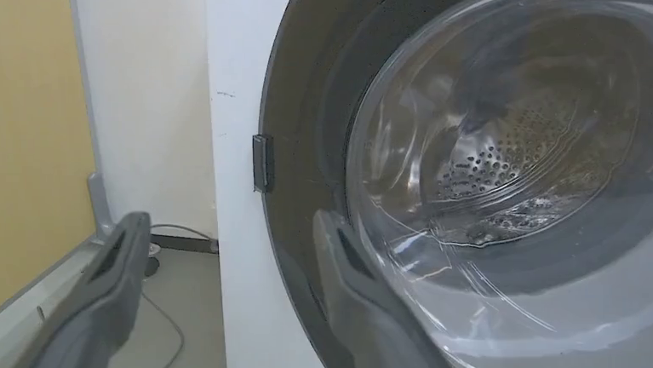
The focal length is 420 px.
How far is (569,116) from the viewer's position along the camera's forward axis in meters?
0.461

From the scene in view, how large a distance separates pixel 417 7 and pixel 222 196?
27.1cm

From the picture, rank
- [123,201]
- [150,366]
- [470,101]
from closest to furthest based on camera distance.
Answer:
[470,101] < [150,366] < [123,201]

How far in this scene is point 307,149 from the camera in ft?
1.380

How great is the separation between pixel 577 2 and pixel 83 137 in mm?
1022

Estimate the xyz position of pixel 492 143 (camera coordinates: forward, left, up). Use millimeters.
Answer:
(476, -168, 42)

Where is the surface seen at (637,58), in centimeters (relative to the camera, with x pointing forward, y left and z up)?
(41.8, -26.9, 11.0)

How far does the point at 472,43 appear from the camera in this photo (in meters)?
0.416

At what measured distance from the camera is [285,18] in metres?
0.386

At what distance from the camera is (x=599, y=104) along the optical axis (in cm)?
45.2

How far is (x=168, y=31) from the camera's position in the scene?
940 mm

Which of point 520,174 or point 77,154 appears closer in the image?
point 520,174

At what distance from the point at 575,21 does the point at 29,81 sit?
36.69 inches

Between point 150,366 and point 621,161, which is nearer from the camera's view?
point 621,161

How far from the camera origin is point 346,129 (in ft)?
1.408

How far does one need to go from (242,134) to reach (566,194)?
13.65 inches

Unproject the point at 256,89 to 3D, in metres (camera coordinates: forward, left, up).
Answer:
(0.425, 0.072, 0.097)

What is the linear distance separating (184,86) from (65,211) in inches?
17.03

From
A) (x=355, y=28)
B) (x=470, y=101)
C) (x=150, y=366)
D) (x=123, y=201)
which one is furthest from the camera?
(x=123, y=201)

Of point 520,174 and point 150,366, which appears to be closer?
point 520,174

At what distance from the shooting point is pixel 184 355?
0.784 metres

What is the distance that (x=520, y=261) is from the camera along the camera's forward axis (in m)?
0.509

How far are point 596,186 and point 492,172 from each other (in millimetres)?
100
